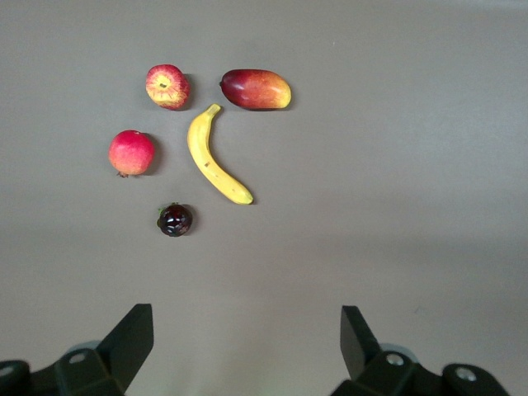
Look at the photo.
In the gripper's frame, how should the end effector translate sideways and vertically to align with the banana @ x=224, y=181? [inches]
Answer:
2.6 in left and 2.4 in up
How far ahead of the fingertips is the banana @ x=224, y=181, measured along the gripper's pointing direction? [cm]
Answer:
Roughly 41.6 cm
